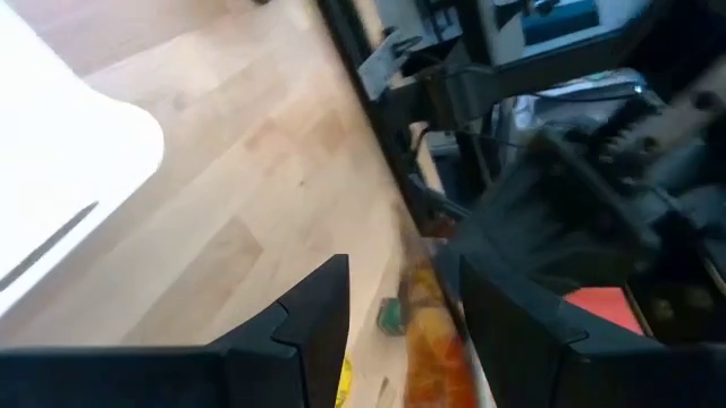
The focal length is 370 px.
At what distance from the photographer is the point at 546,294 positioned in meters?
0.076

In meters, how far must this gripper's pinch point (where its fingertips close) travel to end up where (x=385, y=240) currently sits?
0.457

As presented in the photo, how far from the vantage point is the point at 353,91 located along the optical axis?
52.6 centimetres

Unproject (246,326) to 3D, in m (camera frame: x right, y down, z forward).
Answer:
(-0.021, 0.021, 0.063)

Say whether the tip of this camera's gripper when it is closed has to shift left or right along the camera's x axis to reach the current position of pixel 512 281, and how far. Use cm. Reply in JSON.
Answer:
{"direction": "right", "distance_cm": 2.2}

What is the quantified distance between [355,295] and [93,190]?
347 mm

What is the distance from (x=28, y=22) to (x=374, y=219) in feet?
1.349

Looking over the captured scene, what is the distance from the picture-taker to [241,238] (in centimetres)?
32.9

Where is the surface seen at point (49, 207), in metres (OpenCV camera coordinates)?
(-0.151, 0.000, 0.173)

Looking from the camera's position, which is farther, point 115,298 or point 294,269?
point 294,269

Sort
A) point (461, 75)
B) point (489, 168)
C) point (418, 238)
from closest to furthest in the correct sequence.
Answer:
point (461, 75) → point (418, 238) → point (489, 168)

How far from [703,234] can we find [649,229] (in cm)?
5.0

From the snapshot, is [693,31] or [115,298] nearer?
[693,31]

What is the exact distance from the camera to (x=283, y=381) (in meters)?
0.050

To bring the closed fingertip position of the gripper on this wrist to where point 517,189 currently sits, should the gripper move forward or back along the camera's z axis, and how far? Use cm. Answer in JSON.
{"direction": "forward", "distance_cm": 3.4}

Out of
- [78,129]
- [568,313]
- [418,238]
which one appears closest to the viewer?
[568,313]

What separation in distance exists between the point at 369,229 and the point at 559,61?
1.051 feet

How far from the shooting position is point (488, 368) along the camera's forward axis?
0.276 feet

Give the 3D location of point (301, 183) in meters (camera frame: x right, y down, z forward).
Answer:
(-0.072, -0.027, 0.410)

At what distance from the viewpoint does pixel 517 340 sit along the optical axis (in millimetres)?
71

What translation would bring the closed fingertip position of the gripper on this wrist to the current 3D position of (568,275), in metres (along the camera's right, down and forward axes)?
(0.068, 0.007, 0.031)

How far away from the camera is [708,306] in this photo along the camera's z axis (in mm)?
146

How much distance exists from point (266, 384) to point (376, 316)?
0.494 meters

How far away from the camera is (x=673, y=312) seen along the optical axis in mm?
156

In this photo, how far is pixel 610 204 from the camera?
0.126 metres

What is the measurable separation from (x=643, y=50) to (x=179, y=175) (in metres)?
0.289

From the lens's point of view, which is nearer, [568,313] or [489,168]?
[568,313]
